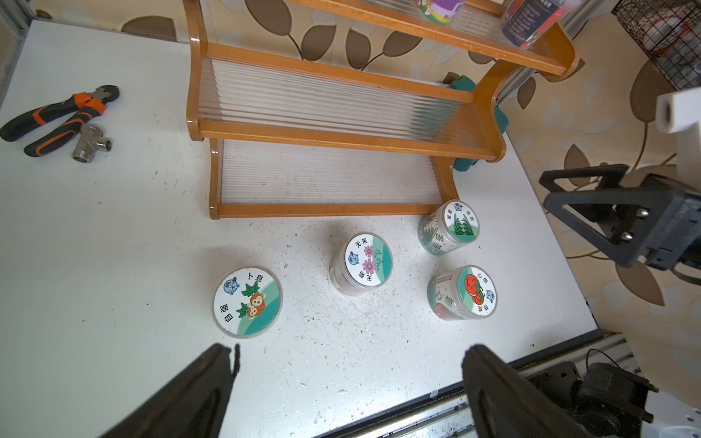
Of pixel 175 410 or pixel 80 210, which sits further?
pixel 80 210

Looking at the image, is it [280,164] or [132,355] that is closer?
[132,355]

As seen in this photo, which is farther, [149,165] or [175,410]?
[149,165]

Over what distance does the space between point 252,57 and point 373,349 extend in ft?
1.516

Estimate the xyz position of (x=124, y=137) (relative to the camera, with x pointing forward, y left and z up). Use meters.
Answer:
(0.413, 0.381, 0.128)

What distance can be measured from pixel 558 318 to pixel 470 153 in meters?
0.432

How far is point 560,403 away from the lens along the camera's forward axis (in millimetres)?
409

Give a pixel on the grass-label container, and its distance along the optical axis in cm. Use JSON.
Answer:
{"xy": [460, 223], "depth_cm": 45.4}

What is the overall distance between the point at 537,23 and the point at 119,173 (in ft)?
2.049

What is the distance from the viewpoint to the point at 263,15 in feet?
1.734

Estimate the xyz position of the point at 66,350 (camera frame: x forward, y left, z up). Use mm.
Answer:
(300, 348, -152)

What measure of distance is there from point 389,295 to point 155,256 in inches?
15.04

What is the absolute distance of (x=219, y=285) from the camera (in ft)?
0.986

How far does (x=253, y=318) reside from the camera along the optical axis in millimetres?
298

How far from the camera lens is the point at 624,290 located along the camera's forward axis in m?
0.596

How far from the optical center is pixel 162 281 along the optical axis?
355 mm

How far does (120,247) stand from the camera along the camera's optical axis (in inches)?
13.98

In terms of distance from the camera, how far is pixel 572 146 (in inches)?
26.96
